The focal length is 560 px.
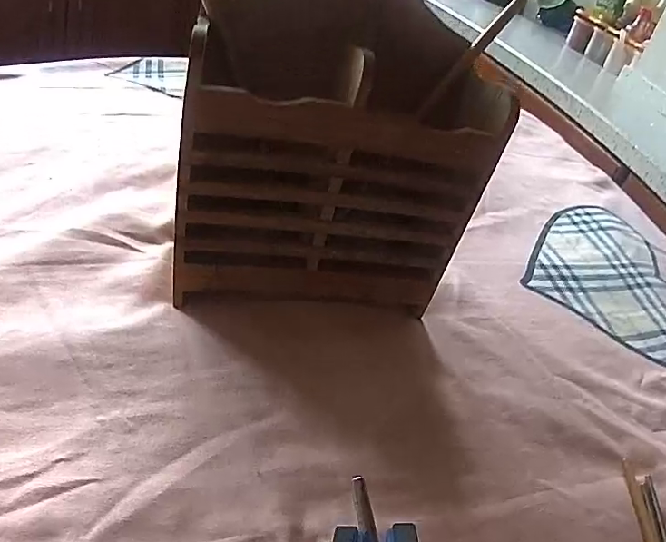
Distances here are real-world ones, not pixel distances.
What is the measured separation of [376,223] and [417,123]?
0.06 meters

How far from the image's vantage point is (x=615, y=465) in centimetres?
26.1

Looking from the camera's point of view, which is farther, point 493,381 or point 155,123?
point 155,123

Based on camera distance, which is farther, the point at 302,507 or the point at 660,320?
the point at 660,320

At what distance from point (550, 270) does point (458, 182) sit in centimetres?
17.3

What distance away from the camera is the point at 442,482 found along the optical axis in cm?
23.0

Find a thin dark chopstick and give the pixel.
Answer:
(360, 503)

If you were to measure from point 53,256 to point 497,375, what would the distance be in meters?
0.26

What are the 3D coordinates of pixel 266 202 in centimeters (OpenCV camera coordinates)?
(-3.1, -3.2, 25.9)

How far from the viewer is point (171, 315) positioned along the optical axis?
0.28 meters

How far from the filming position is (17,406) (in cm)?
20.8

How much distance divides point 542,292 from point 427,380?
0.475ft

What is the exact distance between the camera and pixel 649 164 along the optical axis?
58.3 cm

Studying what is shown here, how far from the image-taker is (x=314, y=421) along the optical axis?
9.51 inches

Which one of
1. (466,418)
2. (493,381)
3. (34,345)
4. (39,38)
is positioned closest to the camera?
(34,345)

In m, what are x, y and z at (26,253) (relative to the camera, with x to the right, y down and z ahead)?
(-0.170, -0.018, 0.282)

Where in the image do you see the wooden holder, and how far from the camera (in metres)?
(345,205), 0.266 metres

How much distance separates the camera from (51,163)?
0.36 metres

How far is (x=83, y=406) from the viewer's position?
217mm
